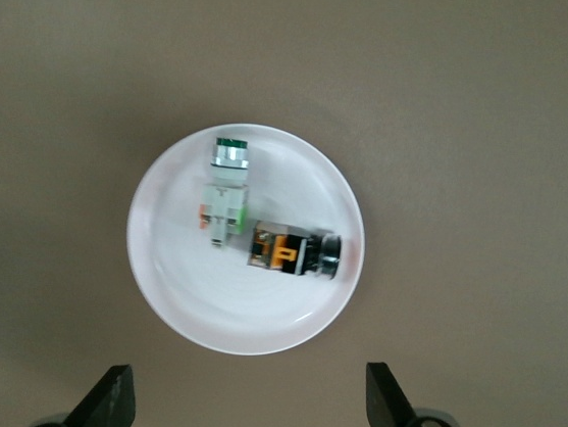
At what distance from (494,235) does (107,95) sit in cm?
32.4

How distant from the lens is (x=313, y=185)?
30.7 centimetres

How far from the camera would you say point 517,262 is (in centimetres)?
31.6

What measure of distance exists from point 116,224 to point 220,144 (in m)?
0.118

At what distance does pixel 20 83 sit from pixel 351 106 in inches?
10.27

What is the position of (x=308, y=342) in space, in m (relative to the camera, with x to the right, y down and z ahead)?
(0.021, 0.111, 0.336)

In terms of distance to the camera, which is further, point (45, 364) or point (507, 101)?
point (45, 364)

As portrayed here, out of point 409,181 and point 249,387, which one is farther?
point 249,387

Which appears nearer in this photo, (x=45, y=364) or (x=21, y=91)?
(x=21, y=91)

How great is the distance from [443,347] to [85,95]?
1.172ft

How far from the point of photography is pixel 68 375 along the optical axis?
0.349 metres

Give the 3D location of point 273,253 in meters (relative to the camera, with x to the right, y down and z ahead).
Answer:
(-0.008, 0.030, 0.288)

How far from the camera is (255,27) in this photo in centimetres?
29.6

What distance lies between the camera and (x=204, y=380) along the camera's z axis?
1.132 feet

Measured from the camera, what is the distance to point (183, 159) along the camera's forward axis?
0.998 feet

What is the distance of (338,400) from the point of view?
343 mm

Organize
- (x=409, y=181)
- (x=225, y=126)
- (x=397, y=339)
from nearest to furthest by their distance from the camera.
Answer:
1. (x=225, y=126)
2. (x=409, y=181)
3. (x=397, y=339)

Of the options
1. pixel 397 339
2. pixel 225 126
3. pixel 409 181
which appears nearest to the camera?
pixel 225 126

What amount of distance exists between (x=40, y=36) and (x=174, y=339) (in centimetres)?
26.7

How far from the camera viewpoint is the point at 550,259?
315mm

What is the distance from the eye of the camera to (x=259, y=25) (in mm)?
296

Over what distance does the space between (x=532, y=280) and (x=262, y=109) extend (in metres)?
0.255

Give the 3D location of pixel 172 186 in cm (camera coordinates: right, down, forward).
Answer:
(-8.9, -2.1, 31.3)
